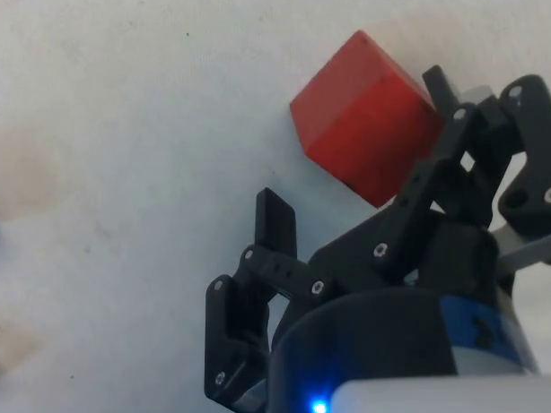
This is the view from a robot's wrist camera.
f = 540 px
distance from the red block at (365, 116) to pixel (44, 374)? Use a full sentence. From the red block at (365, 116) to pixel (44, 374) it is 27.7 cm.
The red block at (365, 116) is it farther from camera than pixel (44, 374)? No.
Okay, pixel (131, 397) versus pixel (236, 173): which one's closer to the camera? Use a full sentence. Looking at pixel (131, 397) and pixel (236, 173), the camera sits closer to pixel (236, 173).
